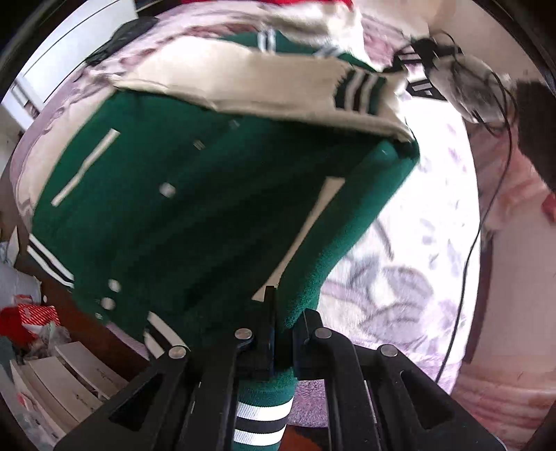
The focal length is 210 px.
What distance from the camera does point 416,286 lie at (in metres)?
0.215

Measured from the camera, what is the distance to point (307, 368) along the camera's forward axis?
0.067 meters

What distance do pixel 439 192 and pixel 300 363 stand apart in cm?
33.4

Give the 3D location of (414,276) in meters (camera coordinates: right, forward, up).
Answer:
(0.164, 0.218, -0.051)

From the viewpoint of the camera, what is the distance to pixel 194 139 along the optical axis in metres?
0.199

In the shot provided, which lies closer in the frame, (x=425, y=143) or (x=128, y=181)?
(x=128, y=181)

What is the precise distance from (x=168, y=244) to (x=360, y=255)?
7.82 inches

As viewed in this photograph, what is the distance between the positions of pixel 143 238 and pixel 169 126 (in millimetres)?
129

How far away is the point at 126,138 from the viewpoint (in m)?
0.187

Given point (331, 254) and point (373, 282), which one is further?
point (373, 282)

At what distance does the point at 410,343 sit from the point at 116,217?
36.6cm

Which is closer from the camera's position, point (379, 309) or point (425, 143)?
point (379, 309)

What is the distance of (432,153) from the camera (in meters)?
0.288

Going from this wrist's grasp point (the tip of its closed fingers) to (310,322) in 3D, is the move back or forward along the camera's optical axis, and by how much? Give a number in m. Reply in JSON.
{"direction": "back", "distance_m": 0.043}

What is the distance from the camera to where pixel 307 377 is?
68 mm

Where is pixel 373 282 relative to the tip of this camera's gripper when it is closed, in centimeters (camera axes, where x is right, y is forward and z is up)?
(10.2, 8.1, -1.7)

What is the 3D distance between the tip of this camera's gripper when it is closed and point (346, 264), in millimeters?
109

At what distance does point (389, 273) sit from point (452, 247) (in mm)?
138

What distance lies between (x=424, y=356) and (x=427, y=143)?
0.351 meters

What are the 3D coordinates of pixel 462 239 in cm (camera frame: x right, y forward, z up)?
(29.1, 24.7, -0.8)

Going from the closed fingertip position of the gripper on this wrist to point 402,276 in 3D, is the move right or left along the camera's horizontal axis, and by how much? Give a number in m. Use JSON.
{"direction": "right", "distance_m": 0.145}

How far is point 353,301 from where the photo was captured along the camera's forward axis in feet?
0.668

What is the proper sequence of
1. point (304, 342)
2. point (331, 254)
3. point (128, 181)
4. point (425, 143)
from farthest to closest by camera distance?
1. point (425, 143)
2. point (128, 181)
3. point (331, 254)
4. point (304, 342)

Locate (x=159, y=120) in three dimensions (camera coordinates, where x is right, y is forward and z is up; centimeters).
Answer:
(-14.3, 19.5, 13.5)

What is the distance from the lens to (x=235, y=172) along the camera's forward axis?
0.652ft

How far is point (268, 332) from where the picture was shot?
0.264 ft

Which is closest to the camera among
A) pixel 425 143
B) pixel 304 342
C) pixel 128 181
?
pixel 304 342
